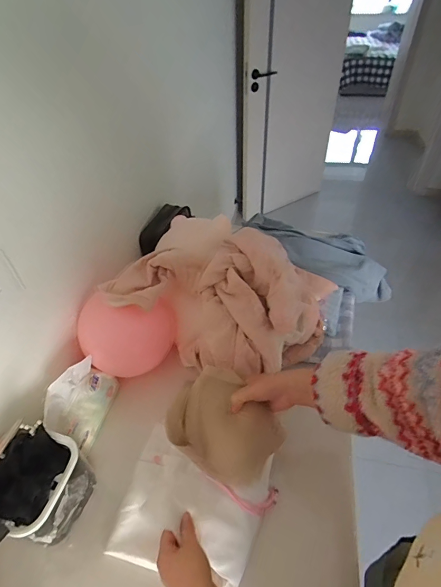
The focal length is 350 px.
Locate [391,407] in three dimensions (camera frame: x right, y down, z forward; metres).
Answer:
(0.227, 0.151, 0.459)

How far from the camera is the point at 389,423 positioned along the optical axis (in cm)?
46.4

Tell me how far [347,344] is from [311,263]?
244mm

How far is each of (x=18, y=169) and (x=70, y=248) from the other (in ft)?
1.17

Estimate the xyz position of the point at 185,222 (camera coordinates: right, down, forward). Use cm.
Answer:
(-9.0, -18.2, 89.0)

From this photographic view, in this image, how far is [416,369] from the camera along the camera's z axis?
42.9 cm

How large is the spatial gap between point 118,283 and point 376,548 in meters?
0.65

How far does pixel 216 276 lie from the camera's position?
690 mm

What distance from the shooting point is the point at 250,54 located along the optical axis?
198.2 centimetres

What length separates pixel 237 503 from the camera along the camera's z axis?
56.9 cm

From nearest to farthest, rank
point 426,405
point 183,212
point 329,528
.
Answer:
point 426,405 < point 329,528 < point 183,212

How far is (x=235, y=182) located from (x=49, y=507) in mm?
2267

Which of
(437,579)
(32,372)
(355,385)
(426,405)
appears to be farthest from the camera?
(32,372)

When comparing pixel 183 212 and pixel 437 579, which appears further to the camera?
pixel 183 212

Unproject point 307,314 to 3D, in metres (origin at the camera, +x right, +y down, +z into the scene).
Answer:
(0.194, 0.046, 0.769)

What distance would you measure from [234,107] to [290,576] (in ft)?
7.70

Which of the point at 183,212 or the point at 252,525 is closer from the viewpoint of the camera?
the point at 252,525

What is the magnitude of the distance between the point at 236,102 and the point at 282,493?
7.216 feet

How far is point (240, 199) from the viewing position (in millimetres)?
2639

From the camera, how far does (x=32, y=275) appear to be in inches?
54.11

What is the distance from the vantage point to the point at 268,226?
106.0 centimetres

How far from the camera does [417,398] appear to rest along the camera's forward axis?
1.395 ft

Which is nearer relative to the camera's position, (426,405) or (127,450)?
(426,405)
